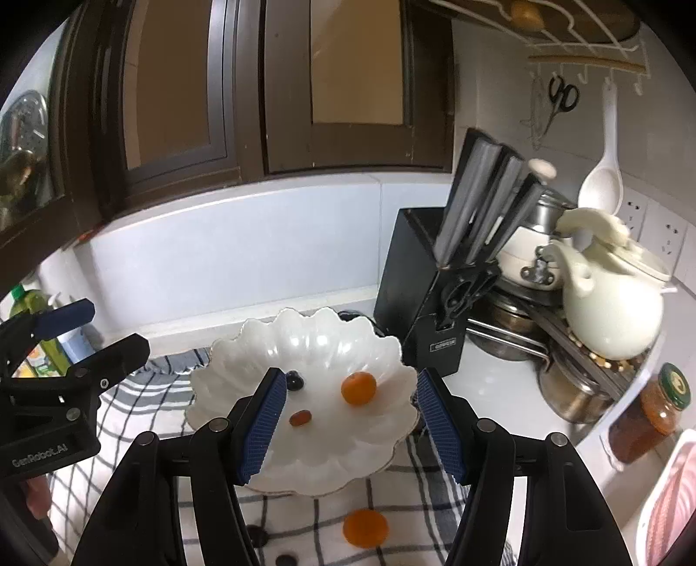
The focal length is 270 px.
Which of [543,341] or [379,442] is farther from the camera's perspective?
[543,341]

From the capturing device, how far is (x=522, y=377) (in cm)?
36.8

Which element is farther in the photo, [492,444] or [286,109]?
[286,109]

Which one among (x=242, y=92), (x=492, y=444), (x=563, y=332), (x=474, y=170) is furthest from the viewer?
(x=242, y=92)

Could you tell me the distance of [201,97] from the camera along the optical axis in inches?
13.22

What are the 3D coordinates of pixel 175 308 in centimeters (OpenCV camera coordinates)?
(-31.0, 1.4, 39.8)

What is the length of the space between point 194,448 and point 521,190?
0.915 ft

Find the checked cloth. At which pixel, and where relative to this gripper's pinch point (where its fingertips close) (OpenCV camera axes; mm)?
(413, 470), offset (71, 163, 134)

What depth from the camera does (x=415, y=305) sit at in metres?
0.309

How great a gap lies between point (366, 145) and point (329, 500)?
0.523m

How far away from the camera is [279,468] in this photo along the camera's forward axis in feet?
0.839

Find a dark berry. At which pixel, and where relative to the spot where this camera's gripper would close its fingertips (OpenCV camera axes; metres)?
(295, 381), offset (-0.079, 0.075, 0.221)

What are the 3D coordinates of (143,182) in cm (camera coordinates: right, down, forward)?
(-41.7, -23.5, 37.7)

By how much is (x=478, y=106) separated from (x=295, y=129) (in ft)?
1.068

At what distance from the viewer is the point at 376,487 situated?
0.248m

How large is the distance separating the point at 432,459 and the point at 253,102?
22.31 inches

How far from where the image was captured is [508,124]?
36.2cm

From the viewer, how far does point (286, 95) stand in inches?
12.84

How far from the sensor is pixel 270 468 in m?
0.254

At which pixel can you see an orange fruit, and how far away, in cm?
(359, 387), 32.4 cm
